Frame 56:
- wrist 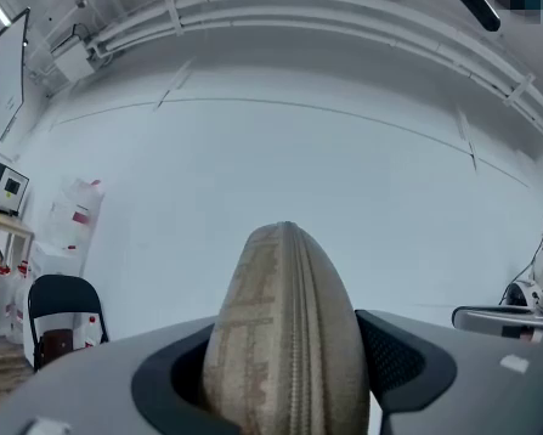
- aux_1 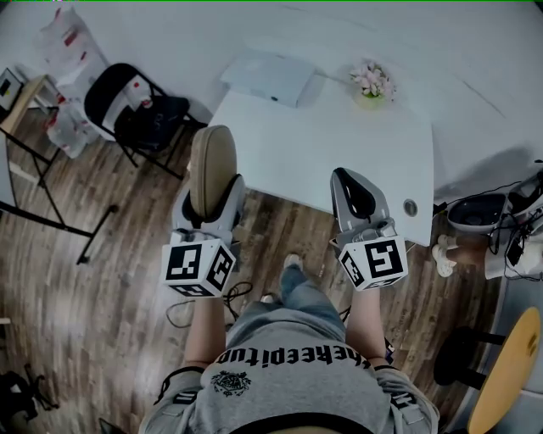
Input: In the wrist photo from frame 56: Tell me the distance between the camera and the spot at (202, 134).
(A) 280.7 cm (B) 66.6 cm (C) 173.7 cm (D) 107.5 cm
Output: D
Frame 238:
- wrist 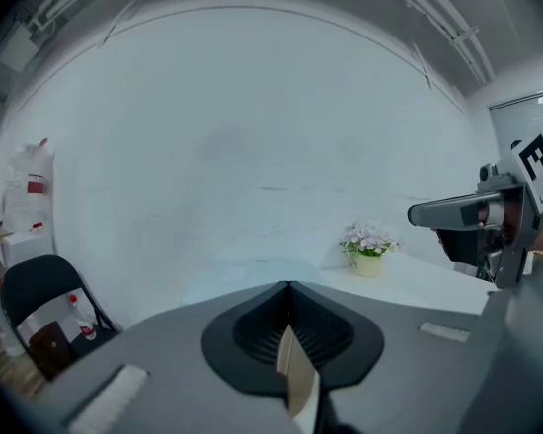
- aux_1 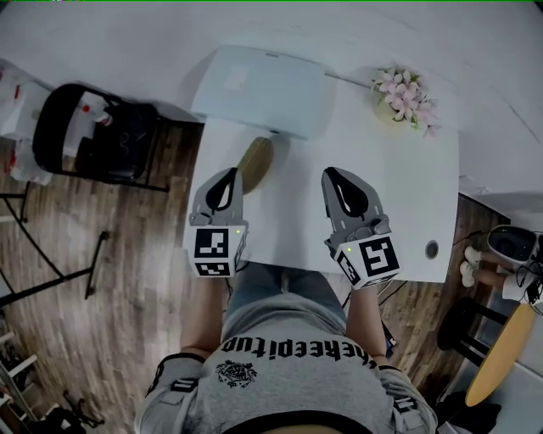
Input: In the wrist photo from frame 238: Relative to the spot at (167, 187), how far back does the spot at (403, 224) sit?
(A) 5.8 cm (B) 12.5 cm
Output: B
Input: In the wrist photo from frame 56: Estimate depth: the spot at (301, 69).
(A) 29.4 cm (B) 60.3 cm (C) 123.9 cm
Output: C
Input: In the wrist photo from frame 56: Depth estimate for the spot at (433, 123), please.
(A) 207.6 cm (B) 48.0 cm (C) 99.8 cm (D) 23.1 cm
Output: C
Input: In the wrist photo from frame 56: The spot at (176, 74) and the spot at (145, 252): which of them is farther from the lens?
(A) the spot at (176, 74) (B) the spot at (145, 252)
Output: A
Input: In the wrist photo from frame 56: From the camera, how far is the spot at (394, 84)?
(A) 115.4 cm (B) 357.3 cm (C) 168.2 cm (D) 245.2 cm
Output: A
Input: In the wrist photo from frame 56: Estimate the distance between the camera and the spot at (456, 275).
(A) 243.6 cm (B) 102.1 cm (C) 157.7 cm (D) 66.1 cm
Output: D
